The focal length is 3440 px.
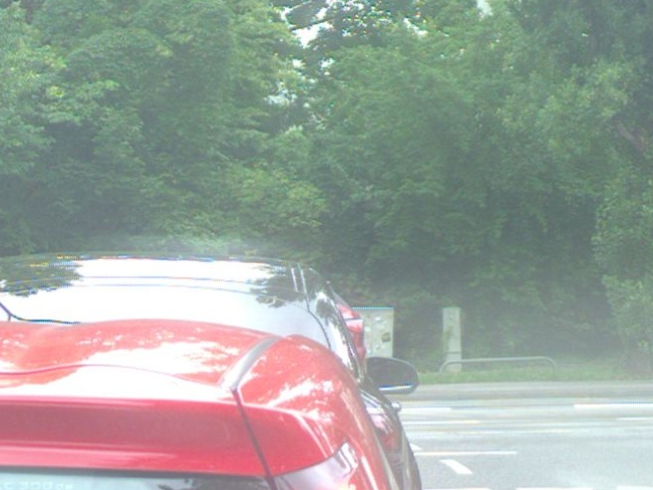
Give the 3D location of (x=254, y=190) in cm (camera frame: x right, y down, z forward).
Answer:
(-126, -94, 5968)

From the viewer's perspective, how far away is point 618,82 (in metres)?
51.2

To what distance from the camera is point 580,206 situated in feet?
194

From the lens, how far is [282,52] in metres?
64.5

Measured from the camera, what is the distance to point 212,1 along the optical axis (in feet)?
197

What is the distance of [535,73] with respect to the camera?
58.8 metres

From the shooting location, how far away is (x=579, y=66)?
61130 mm

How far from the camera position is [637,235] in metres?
53.0

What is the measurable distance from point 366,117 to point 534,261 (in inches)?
419

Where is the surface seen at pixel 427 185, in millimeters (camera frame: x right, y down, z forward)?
(1775, -1037, 60262)

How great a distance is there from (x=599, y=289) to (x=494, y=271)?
72.7 inches

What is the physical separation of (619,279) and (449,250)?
335 cm

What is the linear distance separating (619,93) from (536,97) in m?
8.01

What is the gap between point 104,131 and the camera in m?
58.7

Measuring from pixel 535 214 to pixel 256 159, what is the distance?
5.61 meters

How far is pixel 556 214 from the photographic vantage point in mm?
59044

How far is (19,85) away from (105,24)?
11.6m

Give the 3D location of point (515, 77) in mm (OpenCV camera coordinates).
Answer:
(3233, -2839, 59019)
